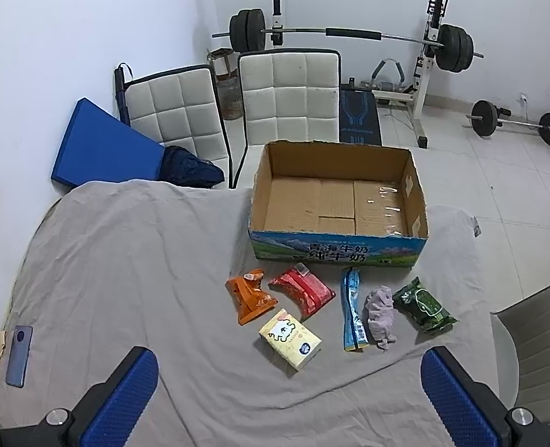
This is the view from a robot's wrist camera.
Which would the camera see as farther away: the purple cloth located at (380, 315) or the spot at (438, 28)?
the spot at (438, 28)
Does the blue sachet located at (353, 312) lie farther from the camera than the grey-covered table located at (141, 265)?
no
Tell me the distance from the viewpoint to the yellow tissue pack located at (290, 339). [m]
0.503 meters
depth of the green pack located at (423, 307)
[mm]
508 millimeters
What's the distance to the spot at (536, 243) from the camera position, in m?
1.400 meters
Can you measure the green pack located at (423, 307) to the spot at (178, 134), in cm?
107.2 centimeters
